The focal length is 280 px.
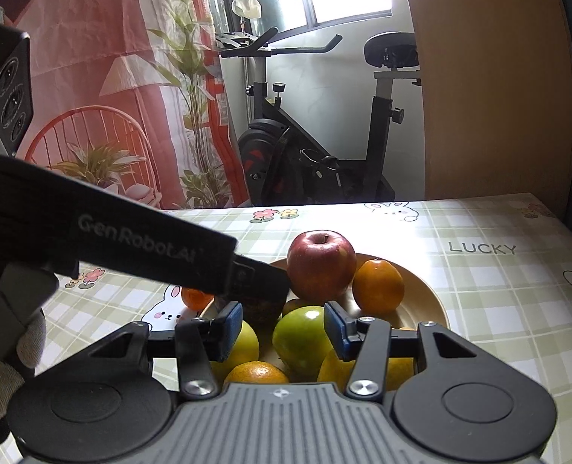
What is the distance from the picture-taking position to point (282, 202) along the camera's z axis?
1.324m

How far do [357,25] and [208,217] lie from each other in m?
1.051

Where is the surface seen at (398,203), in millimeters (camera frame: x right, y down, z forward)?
(173, -43, 407)

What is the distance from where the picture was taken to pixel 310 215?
42.0cm

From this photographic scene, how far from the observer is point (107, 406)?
4.3cm

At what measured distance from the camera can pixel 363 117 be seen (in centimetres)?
115.8

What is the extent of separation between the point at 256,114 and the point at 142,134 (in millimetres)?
599

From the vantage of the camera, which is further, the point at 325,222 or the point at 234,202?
the point at 234,202

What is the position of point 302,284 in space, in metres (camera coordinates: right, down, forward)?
(0.013, 0.039, 0.210)

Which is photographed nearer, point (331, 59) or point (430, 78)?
point (430, 78)

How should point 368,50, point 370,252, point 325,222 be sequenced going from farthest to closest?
1. point 368,50
2. point 325,222
3. point 370,252

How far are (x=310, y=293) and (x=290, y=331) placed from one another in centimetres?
6.5

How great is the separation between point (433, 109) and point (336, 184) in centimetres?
56.9

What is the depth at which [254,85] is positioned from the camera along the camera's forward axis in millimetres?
1113

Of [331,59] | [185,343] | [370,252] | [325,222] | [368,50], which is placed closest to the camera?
[185,343]

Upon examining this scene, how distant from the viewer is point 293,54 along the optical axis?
47.31 inches

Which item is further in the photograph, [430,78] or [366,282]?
[430,78]

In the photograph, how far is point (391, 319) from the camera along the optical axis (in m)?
0.207

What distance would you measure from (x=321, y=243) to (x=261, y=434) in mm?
191

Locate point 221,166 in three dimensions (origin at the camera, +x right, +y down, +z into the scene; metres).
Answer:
(-0.271, -0.276, 1.148)

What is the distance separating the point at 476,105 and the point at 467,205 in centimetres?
18.8

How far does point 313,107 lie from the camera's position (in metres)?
1.299

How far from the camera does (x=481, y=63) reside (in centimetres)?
32.6
